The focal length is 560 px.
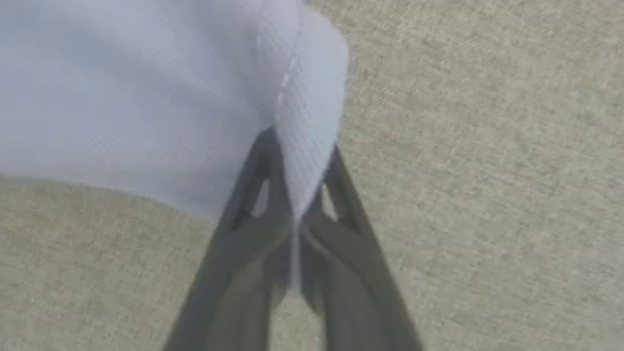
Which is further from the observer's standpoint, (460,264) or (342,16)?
(460,264)

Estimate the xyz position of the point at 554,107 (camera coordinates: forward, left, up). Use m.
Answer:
(0.160, -0.067, 0.019)

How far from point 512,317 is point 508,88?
2.62 inches

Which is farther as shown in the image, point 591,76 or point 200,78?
point 591,76

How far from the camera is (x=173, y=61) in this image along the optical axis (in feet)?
0.39

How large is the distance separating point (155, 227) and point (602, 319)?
13.3 centimetres

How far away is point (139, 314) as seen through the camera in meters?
0.15

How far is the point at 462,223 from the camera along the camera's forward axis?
0.16 metres

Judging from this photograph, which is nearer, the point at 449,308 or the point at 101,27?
the point at 101,27

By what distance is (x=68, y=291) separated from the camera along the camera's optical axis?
5.89 inches

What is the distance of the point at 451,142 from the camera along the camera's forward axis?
156 millimetres

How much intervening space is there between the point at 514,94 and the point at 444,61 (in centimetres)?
2.2

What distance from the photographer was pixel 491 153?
15.9 cm

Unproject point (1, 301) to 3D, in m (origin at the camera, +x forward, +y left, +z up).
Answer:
(0.148, 0.082, -0.033)

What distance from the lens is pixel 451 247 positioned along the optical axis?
0.539 feet

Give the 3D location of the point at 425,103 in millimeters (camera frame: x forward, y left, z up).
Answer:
(153, -31, 19)

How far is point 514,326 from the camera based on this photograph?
6.85 inches

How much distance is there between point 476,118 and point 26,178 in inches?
4.73

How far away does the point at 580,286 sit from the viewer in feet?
0.57

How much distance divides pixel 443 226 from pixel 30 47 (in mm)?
116

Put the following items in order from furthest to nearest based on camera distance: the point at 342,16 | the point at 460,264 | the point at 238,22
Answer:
the point at 460,264, the point at 342,16, the point at 238,22

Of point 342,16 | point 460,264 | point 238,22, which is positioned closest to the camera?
point 238,22

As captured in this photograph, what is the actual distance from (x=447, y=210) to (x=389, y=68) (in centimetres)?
4.3
